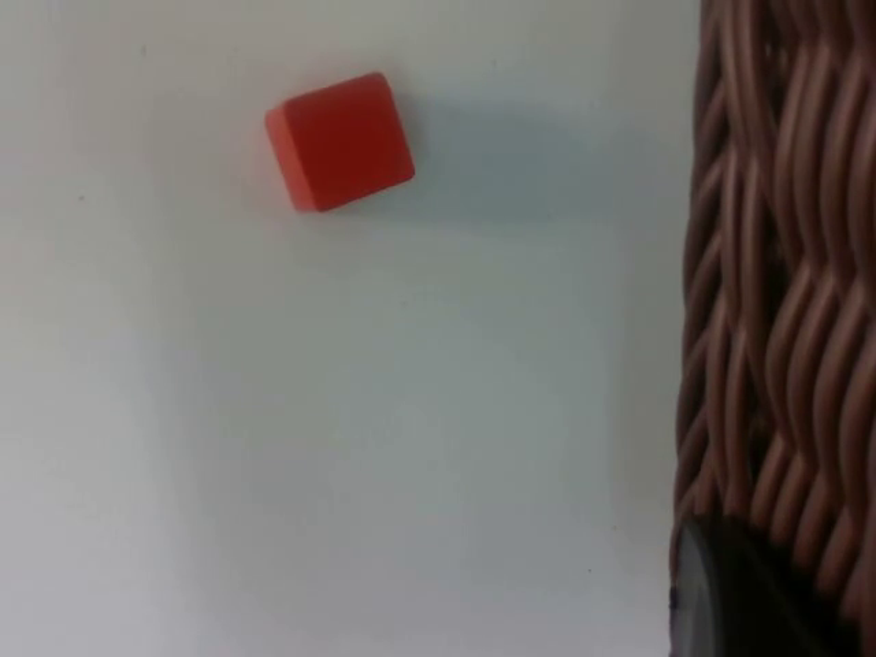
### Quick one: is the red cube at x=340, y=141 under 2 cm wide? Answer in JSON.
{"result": false}

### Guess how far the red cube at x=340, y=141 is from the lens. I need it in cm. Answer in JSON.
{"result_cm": 21.9}

